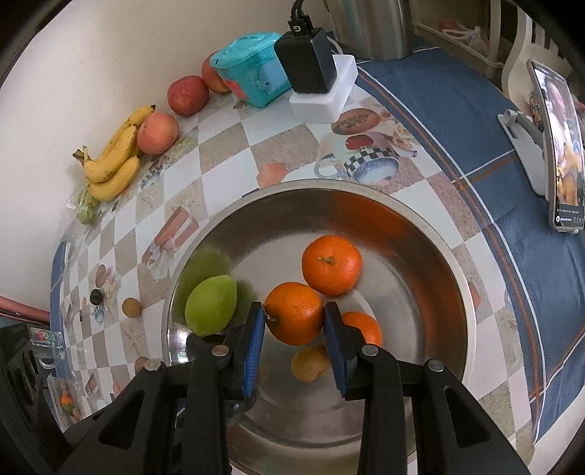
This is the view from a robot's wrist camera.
relative depth pixel (122, 145) wrt pixel (247, 293)	8.3 centimetres.
depth difference (pixel (271, 403) farther than pixel (374, 349))	7.6 centimetres.
estimated depth of pixel (222, 66)	18.3 centimetres.
